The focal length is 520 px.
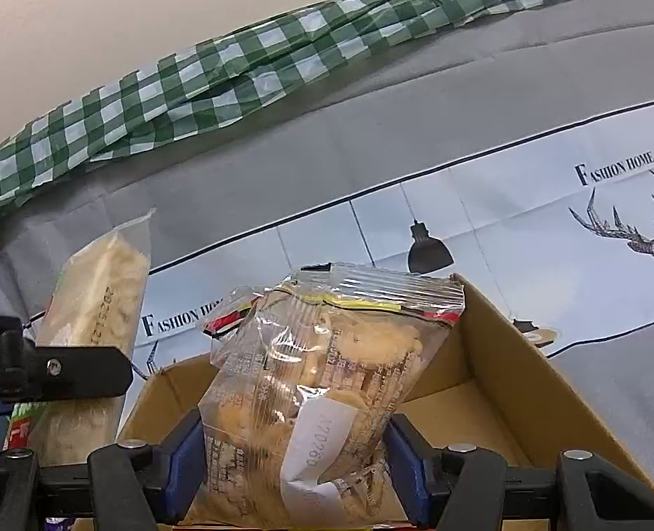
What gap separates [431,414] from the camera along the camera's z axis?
0.422 m

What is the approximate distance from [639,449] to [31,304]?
739 millimetres

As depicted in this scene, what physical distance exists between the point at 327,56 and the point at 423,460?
0.635 meters

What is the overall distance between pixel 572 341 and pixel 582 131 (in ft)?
1.018

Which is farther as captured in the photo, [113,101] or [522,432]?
[113,101]

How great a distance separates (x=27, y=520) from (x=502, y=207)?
644 millimetres

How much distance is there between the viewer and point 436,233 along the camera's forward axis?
2.112 feet

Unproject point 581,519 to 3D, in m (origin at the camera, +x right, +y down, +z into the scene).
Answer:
(0.038, 0.037, 0.064)

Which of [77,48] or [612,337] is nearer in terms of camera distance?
[612,337]

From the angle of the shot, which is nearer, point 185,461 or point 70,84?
point 185,461

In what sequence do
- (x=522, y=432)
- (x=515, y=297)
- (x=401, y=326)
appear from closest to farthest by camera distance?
(x=401, y=326)
(x=522, y=432)
(x=515, y=297)

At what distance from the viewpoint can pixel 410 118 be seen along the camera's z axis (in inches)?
25.87

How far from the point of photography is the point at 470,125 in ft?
2.141

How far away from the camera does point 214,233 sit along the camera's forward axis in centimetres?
66.8

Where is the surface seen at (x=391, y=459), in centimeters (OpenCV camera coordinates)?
(1.5, 4.5, 11.7)

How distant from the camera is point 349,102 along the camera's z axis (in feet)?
2.163

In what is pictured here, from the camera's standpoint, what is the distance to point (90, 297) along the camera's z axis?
195mm

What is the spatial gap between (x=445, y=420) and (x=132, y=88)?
0.593 metres

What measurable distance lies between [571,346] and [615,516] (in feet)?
1.524

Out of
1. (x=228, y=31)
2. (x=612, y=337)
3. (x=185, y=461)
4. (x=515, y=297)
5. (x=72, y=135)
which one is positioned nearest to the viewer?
(x=185, y=461)

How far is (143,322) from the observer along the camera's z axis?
0.663m

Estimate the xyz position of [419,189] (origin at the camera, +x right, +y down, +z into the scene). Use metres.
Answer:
(0.116, -0.096, 0.652)

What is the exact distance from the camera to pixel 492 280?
2.016ft
